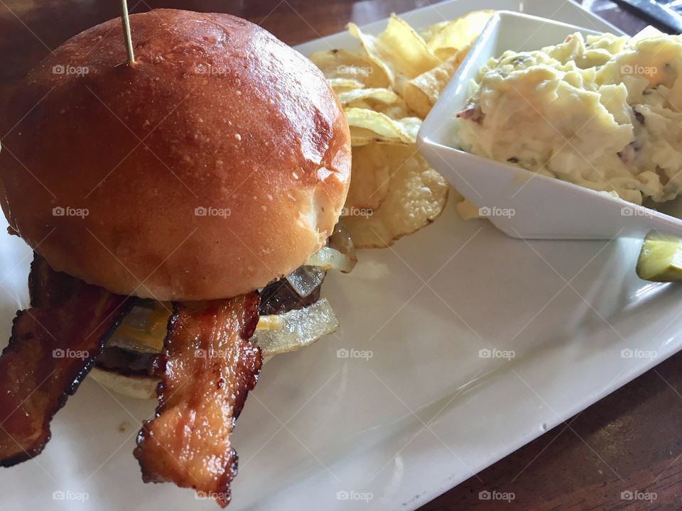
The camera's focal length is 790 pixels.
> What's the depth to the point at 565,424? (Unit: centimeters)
27
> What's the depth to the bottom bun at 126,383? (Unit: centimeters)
26
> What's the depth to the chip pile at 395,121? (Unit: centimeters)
32
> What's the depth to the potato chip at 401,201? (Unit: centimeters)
31
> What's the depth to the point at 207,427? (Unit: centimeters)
23
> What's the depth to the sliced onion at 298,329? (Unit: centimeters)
27
